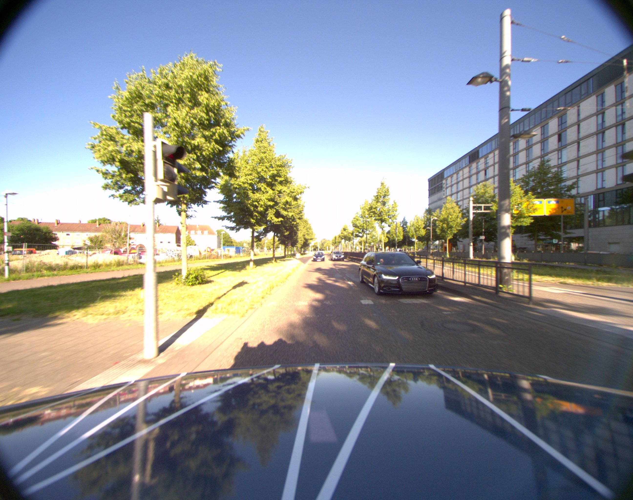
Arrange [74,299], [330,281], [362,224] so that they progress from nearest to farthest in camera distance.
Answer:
[74,299]
[330,281]
[362,224]

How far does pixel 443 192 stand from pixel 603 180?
44982mm

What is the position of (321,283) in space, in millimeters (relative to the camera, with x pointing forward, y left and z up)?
(11267, -173, -1579)

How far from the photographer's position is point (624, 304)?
560 cm

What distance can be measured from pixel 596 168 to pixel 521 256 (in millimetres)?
31344

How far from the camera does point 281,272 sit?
1648cm

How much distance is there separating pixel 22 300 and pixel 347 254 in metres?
37.3

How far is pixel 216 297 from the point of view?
770 centimetres

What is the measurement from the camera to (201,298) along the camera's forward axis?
25.6ft

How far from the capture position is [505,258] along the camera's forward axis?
22.7ft

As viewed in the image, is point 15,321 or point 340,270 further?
point 340,270

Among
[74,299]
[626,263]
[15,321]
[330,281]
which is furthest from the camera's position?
[626,263]

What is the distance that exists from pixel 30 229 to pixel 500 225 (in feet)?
341

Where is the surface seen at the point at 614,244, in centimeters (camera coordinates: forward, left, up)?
(3182, -4248, 112)

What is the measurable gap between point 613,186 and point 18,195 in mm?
61153

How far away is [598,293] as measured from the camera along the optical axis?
22.9 ft

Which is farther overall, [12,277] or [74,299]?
[12,277]

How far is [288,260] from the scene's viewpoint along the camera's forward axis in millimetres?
33239

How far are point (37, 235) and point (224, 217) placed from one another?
86103 millimetres

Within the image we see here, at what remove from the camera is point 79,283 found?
39.0 ft

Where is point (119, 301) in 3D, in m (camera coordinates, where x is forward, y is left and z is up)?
(7.36, 6.58, -1.63)

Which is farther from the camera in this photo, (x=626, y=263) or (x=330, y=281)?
(x=626, y=263)

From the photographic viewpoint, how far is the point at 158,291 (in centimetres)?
953
